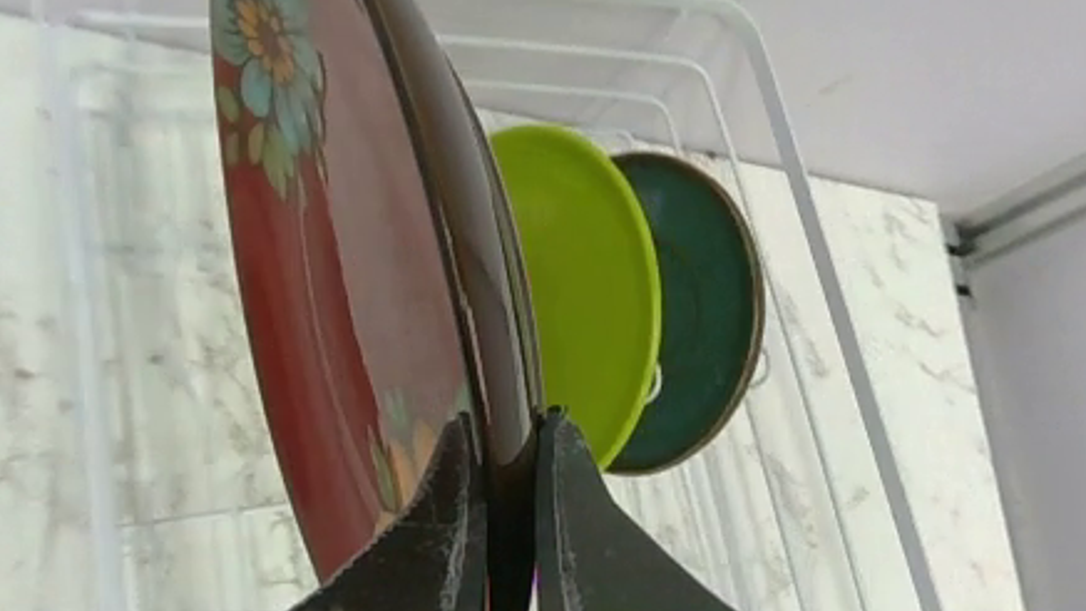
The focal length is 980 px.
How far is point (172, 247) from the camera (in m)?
0.417
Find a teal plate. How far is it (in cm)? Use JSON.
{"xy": [711, 279], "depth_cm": 39.3}
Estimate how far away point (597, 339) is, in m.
0.349
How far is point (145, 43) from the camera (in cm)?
44.5
